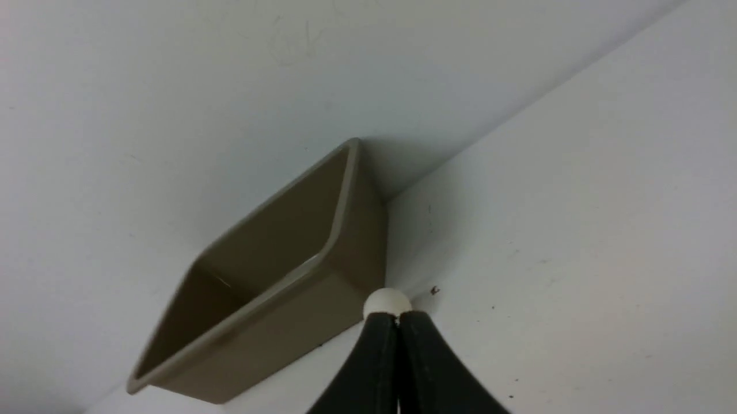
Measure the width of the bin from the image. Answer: 30.2 centimeters
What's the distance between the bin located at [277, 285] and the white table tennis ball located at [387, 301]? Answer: 9.6 centimeters
